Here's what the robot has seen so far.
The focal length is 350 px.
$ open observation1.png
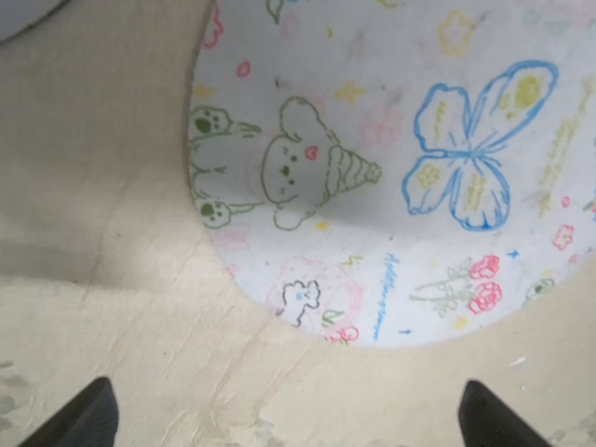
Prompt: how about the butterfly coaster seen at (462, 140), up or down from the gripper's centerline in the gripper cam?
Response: up

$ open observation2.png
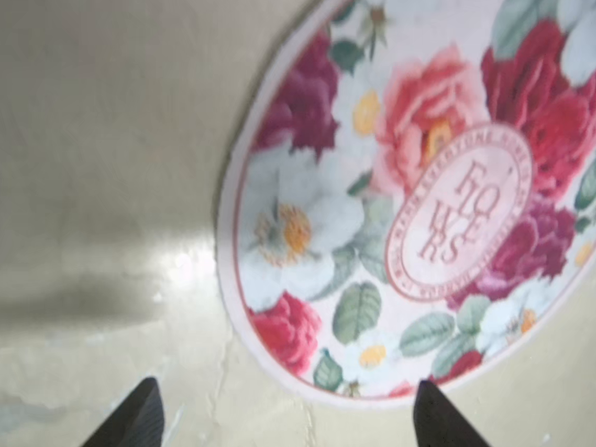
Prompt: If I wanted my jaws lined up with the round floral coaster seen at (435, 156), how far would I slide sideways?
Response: 4.3cm to the right

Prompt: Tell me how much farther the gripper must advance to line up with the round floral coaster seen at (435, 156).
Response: 4.7cm

